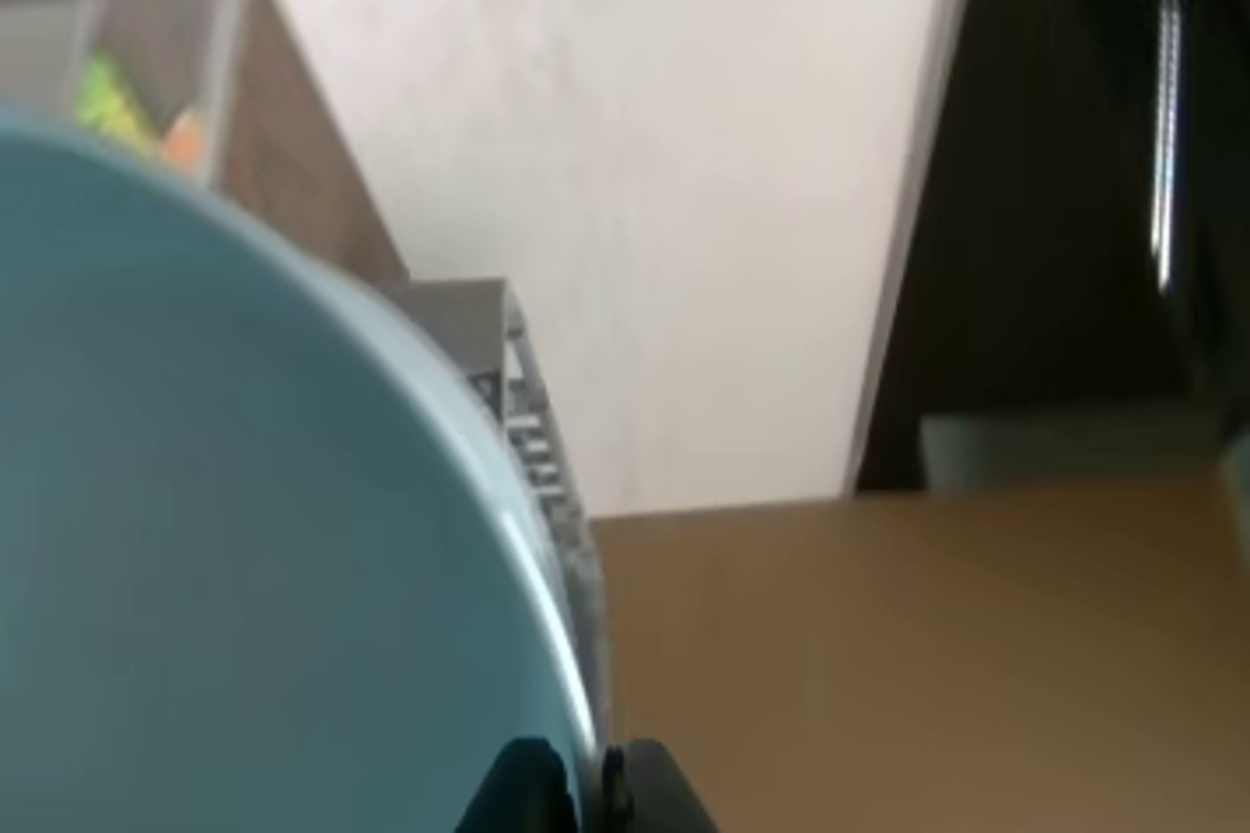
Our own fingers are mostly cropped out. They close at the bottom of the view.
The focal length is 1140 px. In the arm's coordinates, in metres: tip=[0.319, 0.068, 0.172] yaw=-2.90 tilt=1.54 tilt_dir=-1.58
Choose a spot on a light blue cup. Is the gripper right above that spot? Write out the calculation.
Light blue cup: pixel (5, 589)
Spot straight below the gripper: left of the image
Offset right in the image: about 0.015 m
Offset up in the image: about 0.042 m
Image right, in the arm's axes = (cos(yaw), sin(yaw)) = (cos(-2.90), sin(-2.90)) = (-0.971, -0.239)
Image up, in the arm's axes = (-sin(yaw), cos(yaw)) = (0.239, -0.971)
Move = offset right * image right + offset up * image up = 0.015 * (-0.971, -0.239) + 0.042 * (0.239, -0.971) = (-0.005, -0.044) m
Target = tip + move = (0.319, 0.068) + (-0.005, -0.044) = (0.314, 0.024) m
Length of the move = sqrt((-0.005)^2 + (-0.044)^2) = 0.044 m
Lined up (within 0.02 m)? 0.044 >= 0.02, so no
